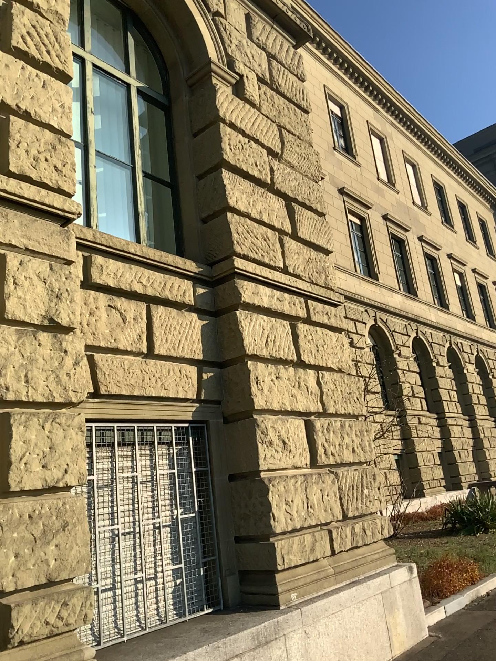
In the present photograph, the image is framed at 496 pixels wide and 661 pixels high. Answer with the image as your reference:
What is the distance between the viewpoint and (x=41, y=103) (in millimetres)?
3955

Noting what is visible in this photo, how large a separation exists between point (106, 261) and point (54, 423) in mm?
1578

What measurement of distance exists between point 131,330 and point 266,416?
4.74ft

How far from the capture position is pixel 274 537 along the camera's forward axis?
15.2 feet

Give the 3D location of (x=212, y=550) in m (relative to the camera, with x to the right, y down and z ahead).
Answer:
(-0.30, 1.94, 4.70)

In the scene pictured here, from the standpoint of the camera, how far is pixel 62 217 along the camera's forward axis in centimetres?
385

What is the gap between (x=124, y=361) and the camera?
14.2 ft

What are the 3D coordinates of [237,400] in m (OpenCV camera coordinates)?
(-0.08, 0.69, 4.97)

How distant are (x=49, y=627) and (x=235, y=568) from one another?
1916 mm

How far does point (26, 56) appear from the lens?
157 inches

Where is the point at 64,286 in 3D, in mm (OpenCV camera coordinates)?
(-1225, -248, 3695)

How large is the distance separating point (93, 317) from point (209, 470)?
68.4 inches

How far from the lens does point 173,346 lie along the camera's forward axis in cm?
486

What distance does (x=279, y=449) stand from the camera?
495cm

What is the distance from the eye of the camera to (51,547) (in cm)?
309

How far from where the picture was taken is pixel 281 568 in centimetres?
469
